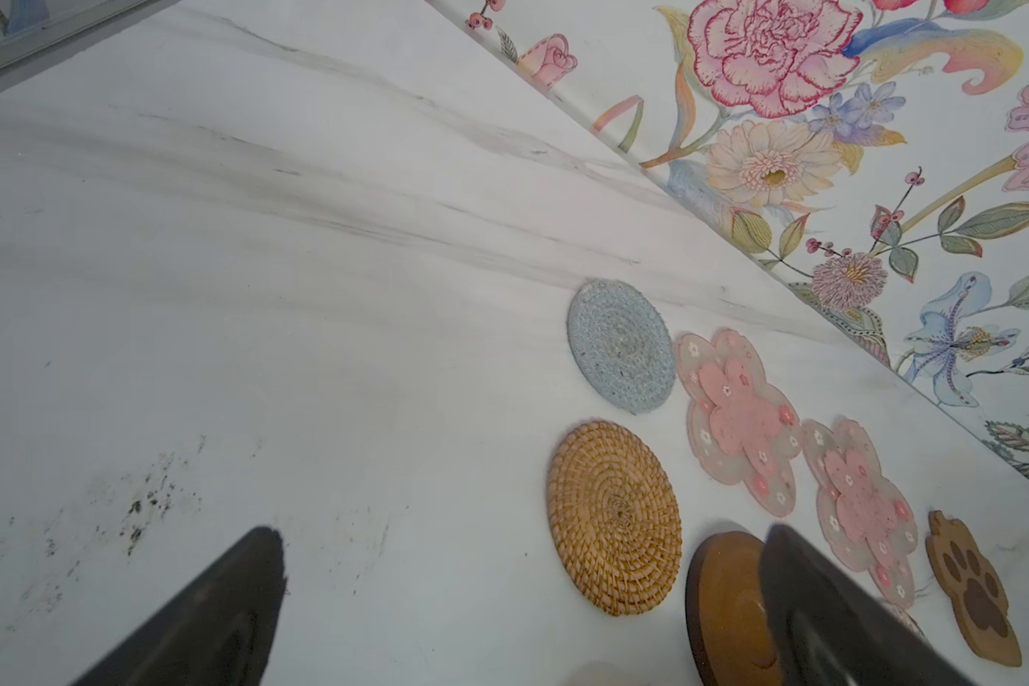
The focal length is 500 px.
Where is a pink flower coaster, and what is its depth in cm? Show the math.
Location: (742, 420)
Opposite edges: (726, 329), (755, 499)
Span in the image = √((755 - 726)² + (499 - 329)²) = 172 px
Physical span ≈ 14.4 cm
Depth = focal length × physical span / span in the image = 500 × 14.4 / 172 = 41.9 cm
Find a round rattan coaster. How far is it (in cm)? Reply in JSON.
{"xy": [614, 518], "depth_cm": 31.5}
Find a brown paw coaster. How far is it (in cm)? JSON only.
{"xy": [967, 576], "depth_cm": 49.1}
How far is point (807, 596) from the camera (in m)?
0.080
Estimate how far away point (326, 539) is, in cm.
23.4
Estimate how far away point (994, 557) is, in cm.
54.6
